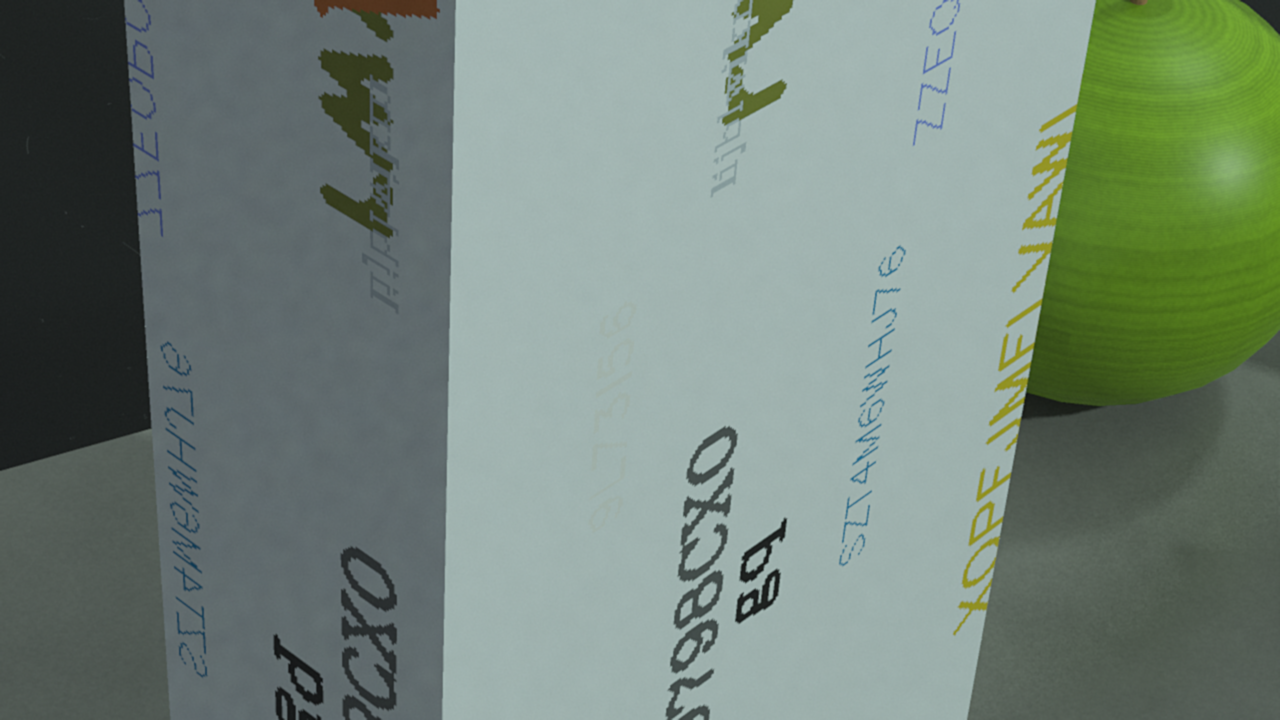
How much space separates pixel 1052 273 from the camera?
0.38 meters

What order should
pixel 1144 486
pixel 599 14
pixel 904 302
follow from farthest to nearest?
pixel 1144 486
pixel 904 302
pixel 599 14

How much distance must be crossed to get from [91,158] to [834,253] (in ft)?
4.59

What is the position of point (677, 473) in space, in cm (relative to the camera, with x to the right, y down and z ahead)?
(0.4, 1.1, 25.5)

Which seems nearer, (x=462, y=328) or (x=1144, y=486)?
(x=462, y=328)

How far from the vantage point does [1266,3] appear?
1845mm

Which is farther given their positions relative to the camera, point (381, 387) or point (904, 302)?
point (904, 302)

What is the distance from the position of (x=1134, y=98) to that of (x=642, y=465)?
0.15 m

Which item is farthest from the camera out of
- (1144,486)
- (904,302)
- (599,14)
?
(1144,486)

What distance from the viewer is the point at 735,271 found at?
0.809 feet

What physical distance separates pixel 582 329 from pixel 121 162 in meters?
1.42

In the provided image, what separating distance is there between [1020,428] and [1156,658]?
51 mm

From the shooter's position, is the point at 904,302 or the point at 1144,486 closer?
the point at 904,302

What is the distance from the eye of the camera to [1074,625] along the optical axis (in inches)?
14.60

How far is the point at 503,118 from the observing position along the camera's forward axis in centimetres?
21.0

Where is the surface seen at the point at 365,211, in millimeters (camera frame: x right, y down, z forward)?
(-22, -12, 219)

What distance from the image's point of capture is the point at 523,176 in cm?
21.6

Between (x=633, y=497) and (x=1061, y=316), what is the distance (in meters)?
0.14

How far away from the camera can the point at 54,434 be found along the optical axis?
1.40m

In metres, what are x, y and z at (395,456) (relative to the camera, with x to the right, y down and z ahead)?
(-0.021, 0.008, 0.231)

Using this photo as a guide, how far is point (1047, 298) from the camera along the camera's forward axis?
0.38 metres

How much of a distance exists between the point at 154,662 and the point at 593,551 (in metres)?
0.12

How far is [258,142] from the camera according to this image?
0.23 m
